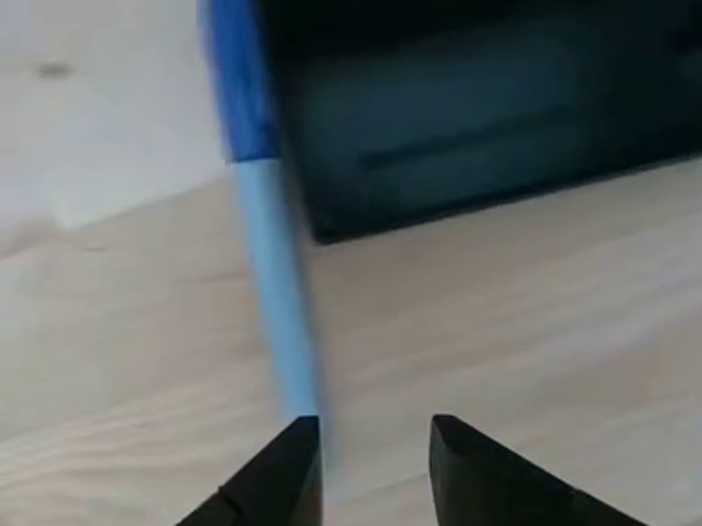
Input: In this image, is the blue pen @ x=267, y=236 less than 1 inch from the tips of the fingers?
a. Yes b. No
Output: b
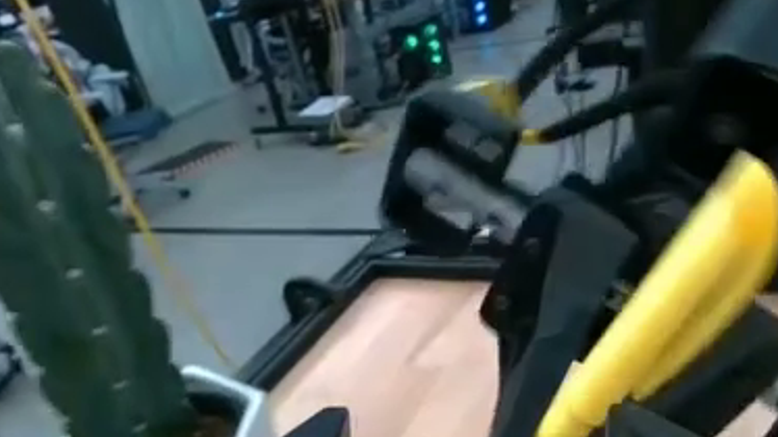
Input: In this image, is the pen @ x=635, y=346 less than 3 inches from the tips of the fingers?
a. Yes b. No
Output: a
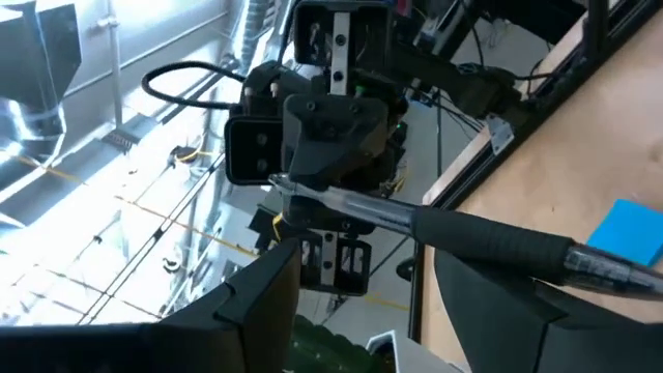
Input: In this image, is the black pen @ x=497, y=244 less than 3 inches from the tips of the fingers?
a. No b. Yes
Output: b
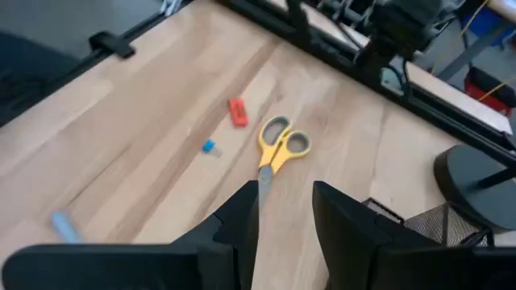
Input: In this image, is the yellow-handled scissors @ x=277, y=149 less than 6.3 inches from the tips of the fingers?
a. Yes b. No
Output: b
